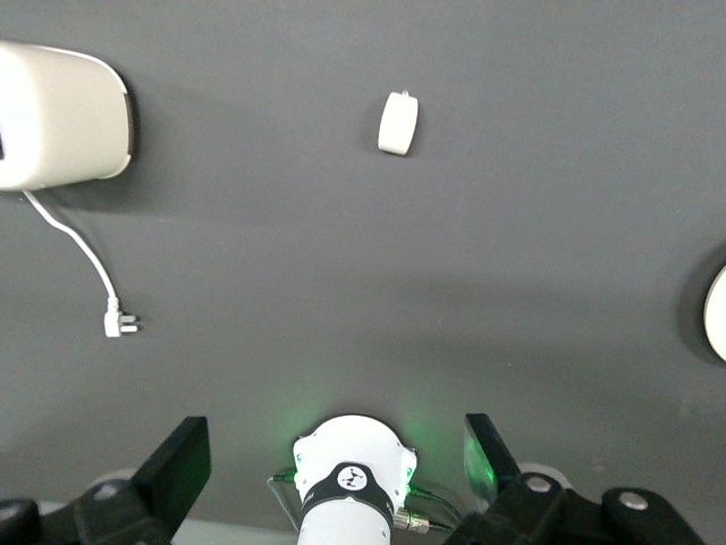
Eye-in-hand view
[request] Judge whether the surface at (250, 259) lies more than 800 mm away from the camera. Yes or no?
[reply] No
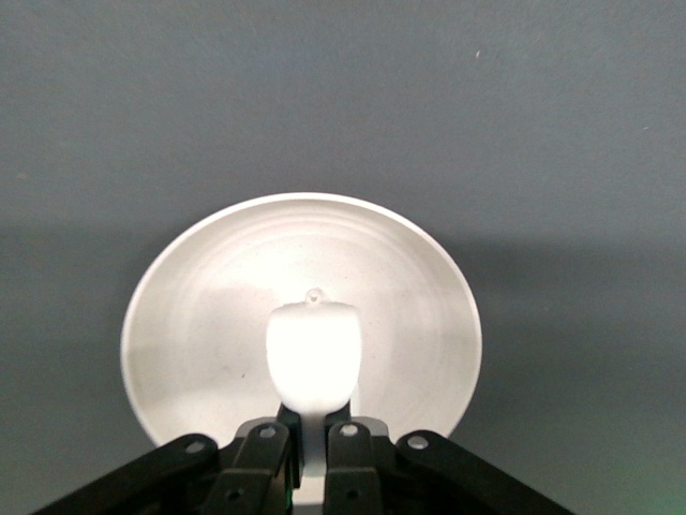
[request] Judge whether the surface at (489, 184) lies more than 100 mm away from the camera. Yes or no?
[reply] Yes
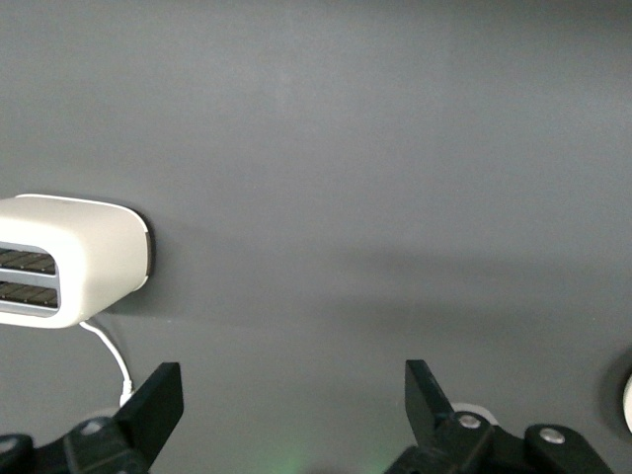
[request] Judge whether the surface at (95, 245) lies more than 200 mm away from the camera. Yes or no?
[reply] Yes
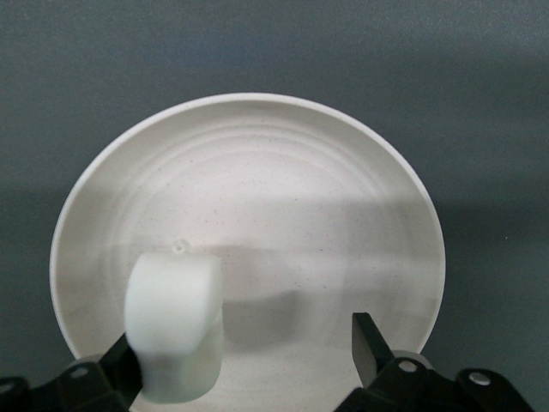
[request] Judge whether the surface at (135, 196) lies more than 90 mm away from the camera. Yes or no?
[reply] Yes
